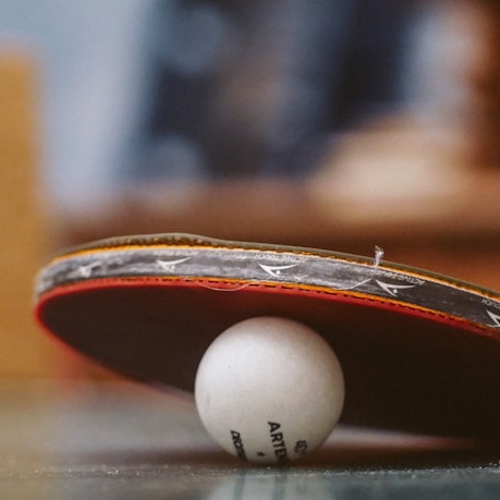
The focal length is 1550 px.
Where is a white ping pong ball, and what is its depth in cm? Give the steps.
Pixel: (269, 390)
Edges: (196, 380), (343, 400)
Size in pixels = √((343 − 196)² + (400 − 380)²) = 148 px
True size ≈ 3.9 cm
Depth = focal length × true size ÷ size in pixels = 1550 × 3.9 ÷ 148 = 40.8 cm
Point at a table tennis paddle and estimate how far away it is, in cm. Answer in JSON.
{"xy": [466, 352], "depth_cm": 40.8}
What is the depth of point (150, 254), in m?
0.398
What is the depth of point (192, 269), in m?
0.392
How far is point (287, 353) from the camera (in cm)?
40.8
